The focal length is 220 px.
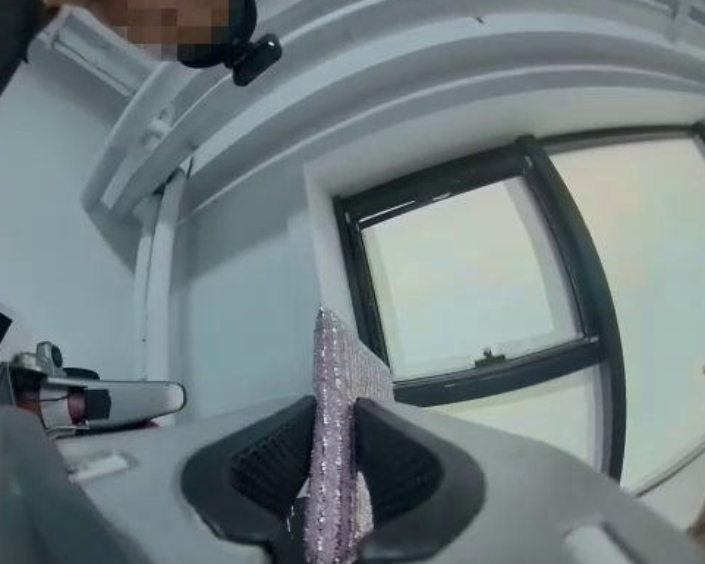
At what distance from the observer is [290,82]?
62.6 centimetres

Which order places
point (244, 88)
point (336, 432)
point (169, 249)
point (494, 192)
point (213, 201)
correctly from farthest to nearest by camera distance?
point (213, 201), point (494, 192), point (169, 249), point (244, 88), point (336, 432)

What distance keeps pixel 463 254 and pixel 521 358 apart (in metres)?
0.46

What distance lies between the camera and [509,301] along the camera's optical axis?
768mm

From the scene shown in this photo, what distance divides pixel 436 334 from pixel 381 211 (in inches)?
22.25

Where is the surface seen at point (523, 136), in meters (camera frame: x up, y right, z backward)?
(0.634, 0.758, -0.733)

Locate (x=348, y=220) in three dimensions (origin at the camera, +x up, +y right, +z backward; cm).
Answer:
(27.8, -1.8, -97.3)

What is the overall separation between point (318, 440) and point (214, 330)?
89.7cm

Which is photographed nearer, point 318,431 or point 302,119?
point 318,431

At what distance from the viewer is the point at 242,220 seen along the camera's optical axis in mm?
854

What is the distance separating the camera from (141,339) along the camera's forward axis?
643mm

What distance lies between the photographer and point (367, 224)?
952 millimetres

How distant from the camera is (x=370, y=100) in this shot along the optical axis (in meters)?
0.75

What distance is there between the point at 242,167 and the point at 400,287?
0.94 metres

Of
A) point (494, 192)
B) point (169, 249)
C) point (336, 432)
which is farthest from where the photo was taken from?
point (494, 192)

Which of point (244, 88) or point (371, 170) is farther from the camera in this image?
point (371, 170)

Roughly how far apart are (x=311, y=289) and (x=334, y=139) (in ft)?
1.87

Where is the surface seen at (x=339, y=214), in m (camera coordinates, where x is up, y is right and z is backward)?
(0.307, -0.058, -0.975)

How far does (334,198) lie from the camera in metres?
0.99

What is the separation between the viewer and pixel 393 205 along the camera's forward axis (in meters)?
0.92

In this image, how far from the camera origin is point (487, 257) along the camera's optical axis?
822mm

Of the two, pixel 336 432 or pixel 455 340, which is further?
pixel 455 340

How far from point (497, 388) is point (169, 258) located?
1.36 metres
